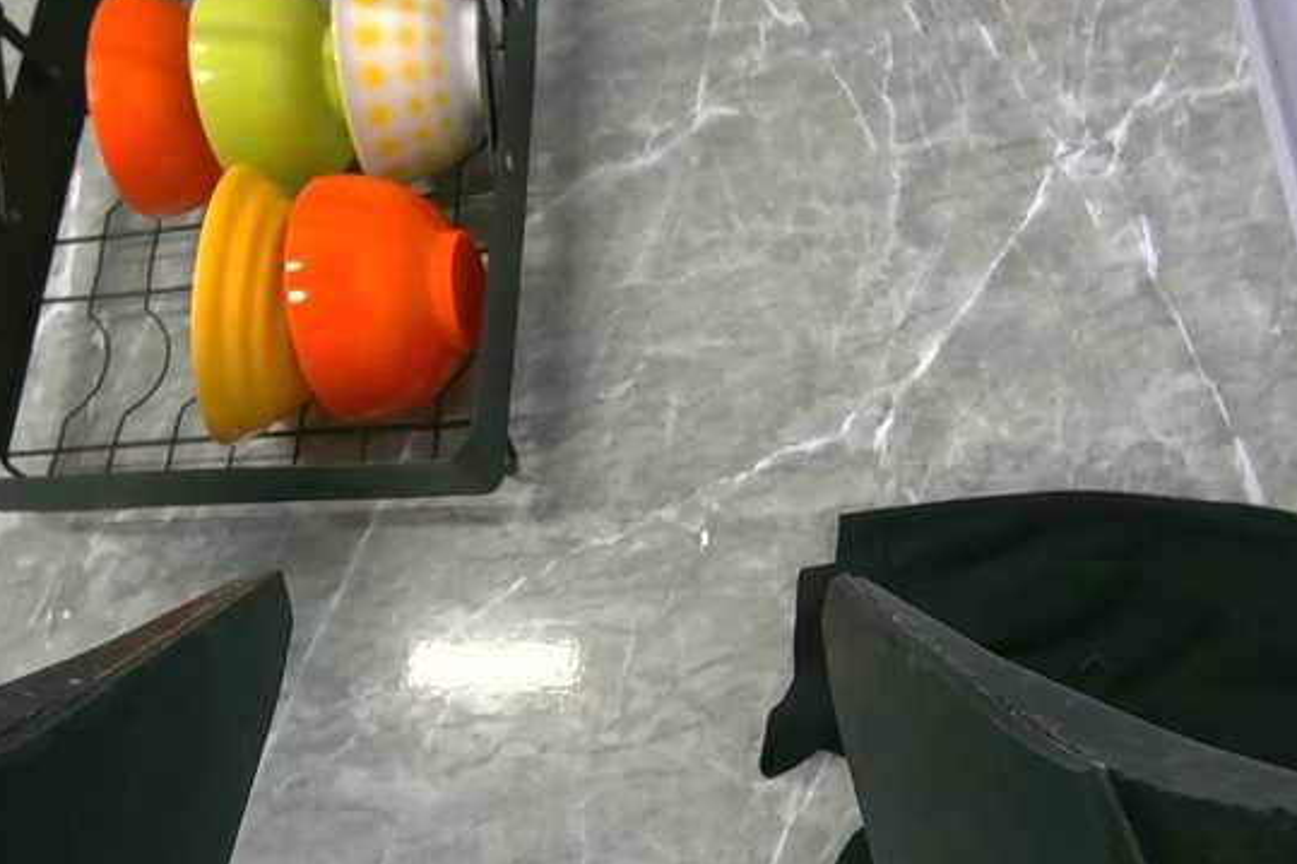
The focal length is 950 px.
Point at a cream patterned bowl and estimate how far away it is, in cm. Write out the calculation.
Location: (407, 32)
Opposite edges: (339, 59), (480, 53)
Apparent size = √((480 - 339)² + (59 - 53)²) = 141 px
True size ≈ 6.4 cm
Depth = focal length · true size / apparent size = 950 · 6.4 / 141 = 43.1 cm
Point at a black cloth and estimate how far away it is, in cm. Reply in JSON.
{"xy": [1177, 610], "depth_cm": 34.9}
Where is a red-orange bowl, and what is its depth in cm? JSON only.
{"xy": [150, 140], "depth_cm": 45.5}
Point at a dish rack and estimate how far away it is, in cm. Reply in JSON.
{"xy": [66, 340], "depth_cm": 52.3}
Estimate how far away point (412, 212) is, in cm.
40.0
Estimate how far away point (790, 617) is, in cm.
40.4
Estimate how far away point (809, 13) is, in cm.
49.8
